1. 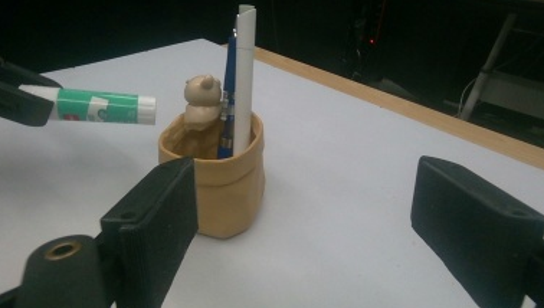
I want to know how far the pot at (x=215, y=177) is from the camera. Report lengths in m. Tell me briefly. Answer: About 0.195m.
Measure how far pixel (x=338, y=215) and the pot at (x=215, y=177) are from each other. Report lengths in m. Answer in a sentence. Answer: It comes to 0.121m.
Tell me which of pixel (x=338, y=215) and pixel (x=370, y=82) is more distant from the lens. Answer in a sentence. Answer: Pixel (x=370, y=82) sits farther back.
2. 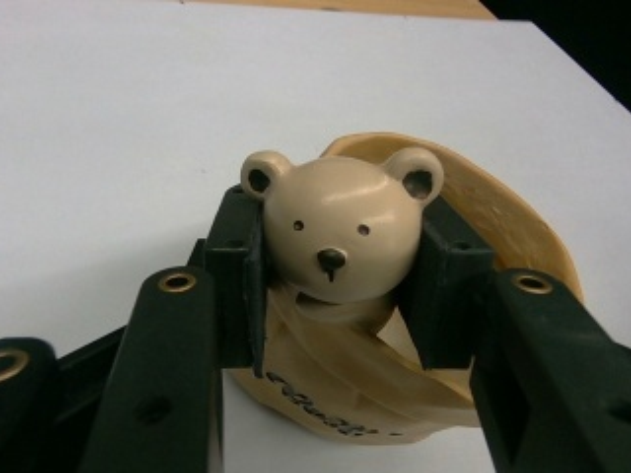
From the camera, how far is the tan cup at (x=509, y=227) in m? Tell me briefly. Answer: Looks like 0.115m.
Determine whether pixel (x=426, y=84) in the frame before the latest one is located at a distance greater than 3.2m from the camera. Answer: No
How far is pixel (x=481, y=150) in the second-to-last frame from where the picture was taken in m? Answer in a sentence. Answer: Pixel (x=481, y=150) in the second-to-last frame sits about 0.359m away.
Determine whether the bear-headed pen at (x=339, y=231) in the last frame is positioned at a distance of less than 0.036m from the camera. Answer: No
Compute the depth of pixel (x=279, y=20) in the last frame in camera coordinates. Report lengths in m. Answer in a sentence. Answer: It's about 0.294m away.
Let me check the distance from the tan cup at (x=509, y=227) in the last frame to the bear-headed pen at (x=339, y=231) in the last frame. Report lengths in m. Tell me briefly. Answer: Estimated: 0.055m.
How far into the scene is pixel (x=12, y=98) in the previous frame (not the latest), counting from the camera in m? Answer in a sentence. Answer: It's roughly 0.219m from the lens.
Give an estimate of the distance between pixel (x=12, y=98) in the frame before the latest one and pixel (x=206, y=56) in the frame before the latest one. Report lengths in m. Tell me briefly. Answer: Best guess: 0.370m.
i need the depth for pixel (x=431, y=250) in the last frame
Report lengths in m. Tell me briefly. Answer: Estimated at 0.083m.
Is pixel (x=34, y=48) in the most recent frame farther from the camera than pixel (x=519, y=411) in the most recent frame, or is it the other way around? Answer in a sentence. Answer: It would be pixel (x=34, y=48) in the most recent frame.
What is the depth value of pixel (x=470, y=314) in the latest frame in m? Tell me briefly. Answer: Somewhere near 0.081m.
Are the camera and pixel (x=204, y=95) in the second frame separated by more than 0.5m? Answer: No
